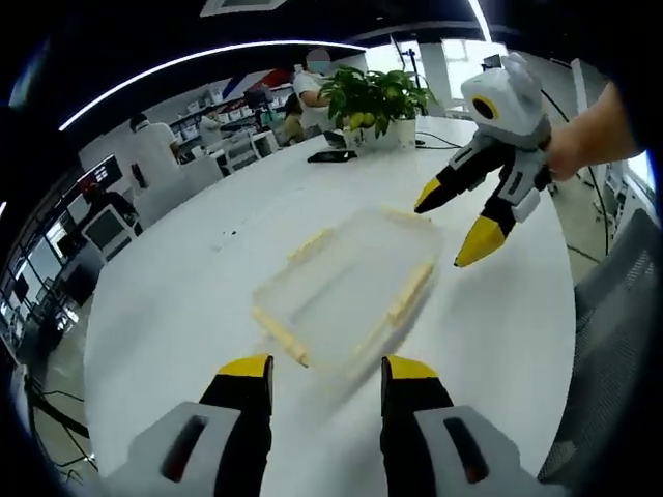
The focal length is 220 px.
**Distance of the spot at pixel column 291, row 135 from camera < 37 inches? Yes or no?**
no

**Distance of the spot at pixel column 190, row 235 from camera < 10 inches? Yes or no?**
no

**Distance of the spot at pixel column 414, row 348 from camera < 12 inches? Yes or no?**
yes

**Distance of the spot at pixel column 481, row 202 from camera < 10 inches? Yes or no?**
no

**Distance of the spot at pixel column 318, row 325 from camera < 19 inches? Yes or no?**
yes

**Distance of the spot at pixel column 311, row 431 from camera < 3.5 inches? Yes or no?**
no

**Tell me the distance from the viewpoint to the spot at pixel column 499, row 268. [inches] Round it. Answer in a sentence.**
Seen from the camera, the spot at pixel column 499, row 268 lies at a depth of 9 inches.

